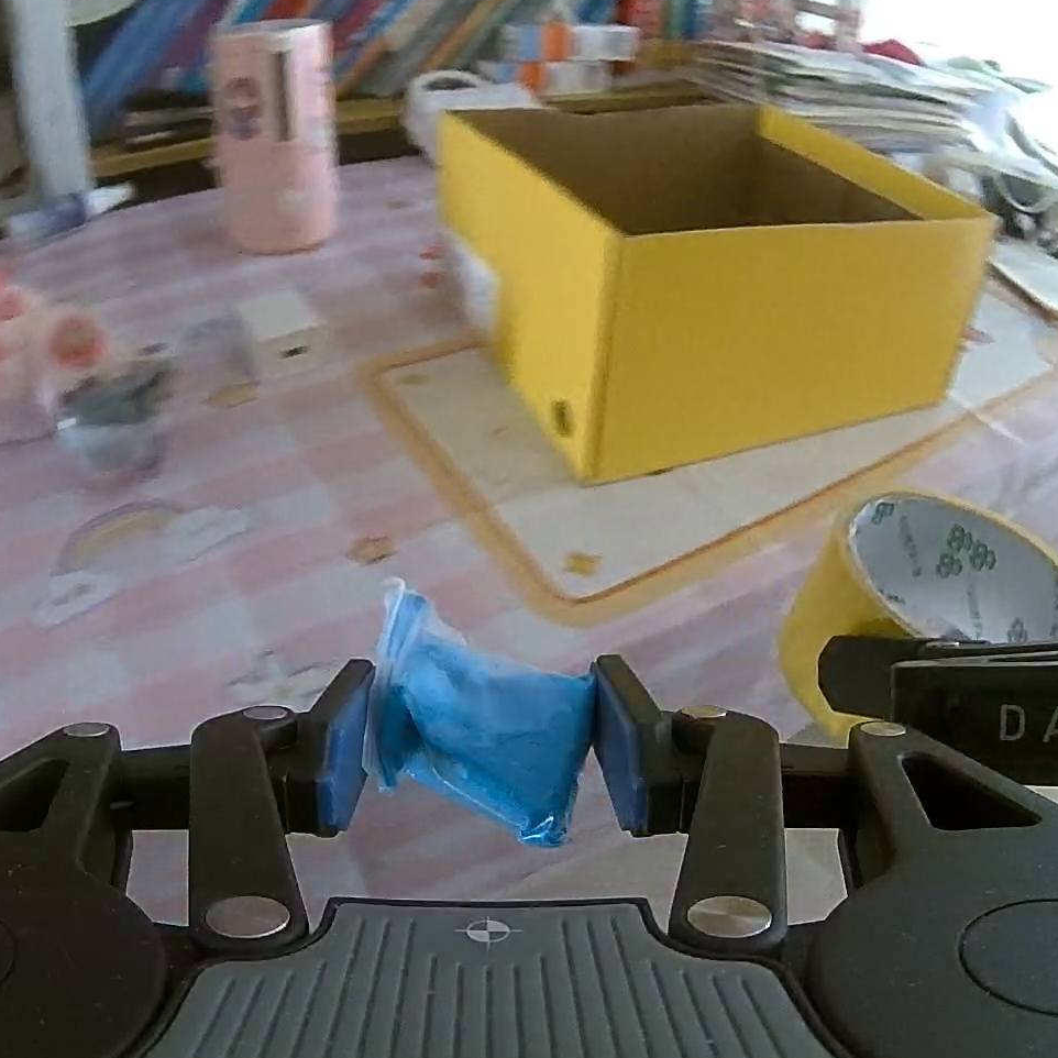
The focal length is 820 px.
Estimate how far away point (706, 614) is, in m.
0.304
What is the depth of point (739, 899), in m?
0.062
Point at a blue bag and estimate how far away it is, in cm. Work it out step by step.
Position in the image: (482, 738)
Edge pixels: (375, 681), (586, 761)
Apparent span = sqrt((586 - 375)^2 + (761 - 681)^2) = 226 px
Physical span: about 3.6 cm
Depth = focal length * physical span / apparent span = 820 * 3.6 / 226 = 13.1 cm
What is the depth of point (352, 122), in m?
0.737
